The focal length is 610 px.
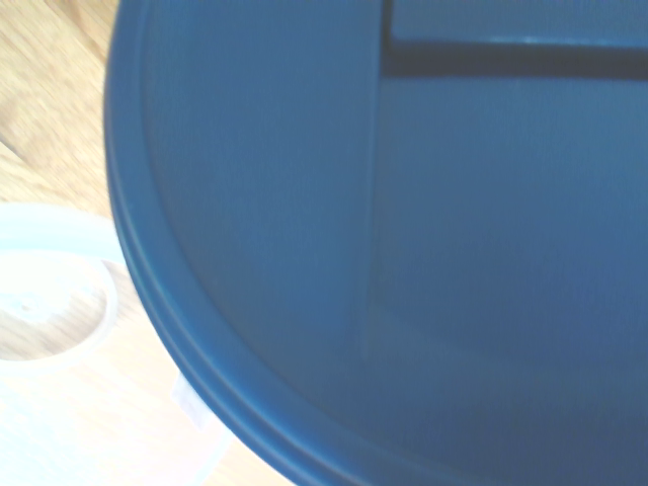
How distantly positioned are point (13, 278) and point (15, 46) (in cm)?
11.2

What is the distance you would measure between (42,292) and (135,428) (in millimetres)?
119

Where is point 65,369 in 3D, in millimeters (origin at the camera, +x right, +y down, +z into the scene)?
(-142, 72, 338)

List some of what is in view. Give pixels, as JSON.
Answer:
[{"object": "blue lid", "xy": [405, 234]}]

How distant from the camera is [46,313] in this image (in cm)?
31.4

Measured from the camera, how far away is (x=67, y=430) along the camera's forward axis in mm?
361

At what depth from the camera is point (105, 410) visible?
365 millimetres

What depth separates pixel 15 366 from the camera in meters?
0.32

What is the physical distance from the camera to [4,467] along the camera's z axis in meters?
0.35

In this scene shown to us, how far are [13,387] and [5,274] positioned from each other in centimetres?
7.4

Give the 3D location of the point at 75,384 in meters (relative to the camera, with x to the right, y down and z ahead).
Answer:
(-0.140, 0.082, 0.347)

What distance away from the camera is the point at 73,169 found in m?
0.28

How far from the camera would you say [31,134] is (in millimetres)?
263

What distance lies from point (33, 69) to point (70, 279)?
10.7cm

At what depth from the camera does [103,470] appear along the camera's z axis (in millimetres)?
384
